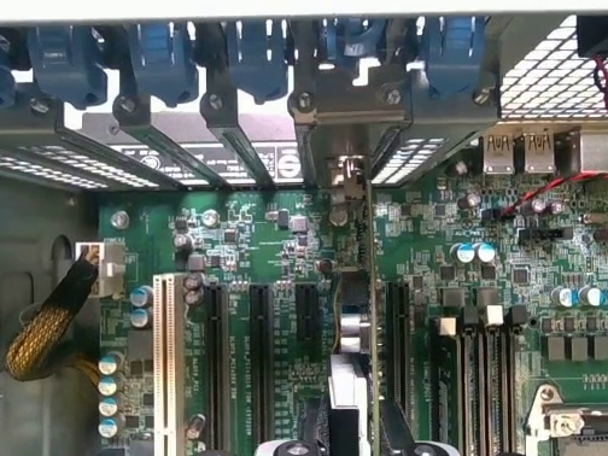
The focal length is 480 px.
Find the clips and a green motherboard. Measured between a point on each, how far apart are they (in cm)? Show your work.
Clips: at (158, 60), depth ≈ 9.5 cm
Green motherboard: at (241, 252), depth ≈ 21.8 cm
Difference in the image plane ≈ 4.4 cm
Depth difference = 21.8 − 9.5 = 12.3 cm
Total distance = √(difference in the image plane² + depth difference²) = √(4.4² + 12.3²) = 13.1 cm
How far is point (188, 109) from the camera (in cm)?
11.0
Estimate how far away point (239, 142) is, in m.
0.132
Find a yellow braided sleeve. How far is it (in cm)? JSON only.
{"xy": [42, 331], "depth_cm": 14.9}
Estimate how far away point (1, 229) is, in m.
0.163
